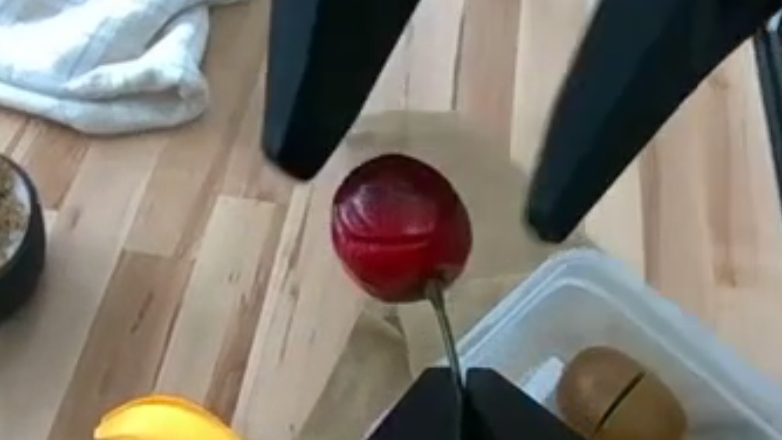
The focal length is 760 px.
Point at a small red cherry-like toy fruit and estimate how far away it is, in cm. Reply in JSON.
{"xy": [401, 223], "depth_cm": 12.5}
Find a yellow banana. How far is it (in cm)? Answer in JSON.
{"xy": [160, 431], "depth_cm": 35.6}
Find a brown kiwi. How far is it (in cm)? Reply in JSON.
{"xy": [619, 406], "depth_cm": 36.5}
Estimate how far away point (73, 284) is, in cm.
42.7
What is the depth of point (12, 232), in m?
0.374
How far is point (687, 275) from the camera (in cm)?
47.0
